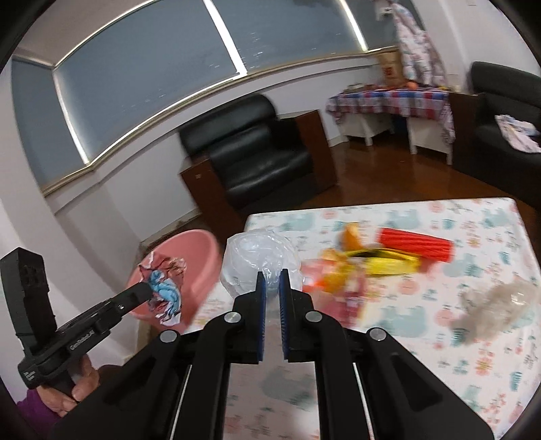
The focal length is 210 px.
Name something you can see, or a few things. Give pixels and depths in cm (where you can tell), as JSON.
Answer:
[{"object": "clear plastic bag", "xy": [257, 261]}, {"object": "floral table", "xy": [440, 305], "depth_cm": 15.5}, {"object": "red ribbed tube", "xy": [416, 245], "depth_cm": 18.0}]

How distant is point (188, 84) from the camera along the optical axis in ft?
4.405

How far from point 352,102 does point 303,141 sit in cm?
94.1

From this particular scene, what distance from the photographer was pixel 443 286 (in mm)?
168

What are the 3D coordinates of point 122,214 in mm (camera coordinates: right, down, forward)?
(-1381, -91, 1584)

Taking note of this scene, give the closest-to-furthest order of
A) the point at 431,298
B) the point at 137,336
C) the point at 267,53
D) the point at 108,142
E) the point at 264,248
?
the point at 264,248 < the point at 431,298 < the point at 137,336 < the point at 108,142 < the point at 267,53

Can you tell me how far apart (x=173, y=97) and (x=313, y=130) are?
46.33 inches

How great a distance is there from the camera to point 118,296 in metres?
0.145

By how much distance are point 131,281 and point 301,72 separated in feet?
6.695

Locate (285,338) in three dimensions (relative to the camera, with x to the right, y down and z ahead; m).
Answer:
(0.005, 0.043, 0.071)

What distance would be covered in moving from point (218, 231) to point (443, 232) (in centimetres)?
112.9

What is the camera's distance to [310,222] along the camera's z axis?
1.140ft

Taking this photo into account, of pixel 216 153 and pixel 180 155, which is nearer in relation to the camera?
pixel 216 153

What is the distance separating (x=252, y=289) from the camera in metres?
0.132

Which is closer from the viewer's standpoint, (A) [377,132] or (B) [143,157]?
(B) [143,157]

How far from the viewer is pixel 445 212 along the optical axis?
233 mm

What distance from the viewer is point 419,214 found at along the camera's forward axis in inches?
10.12

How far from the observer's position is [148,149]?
1.463 meters
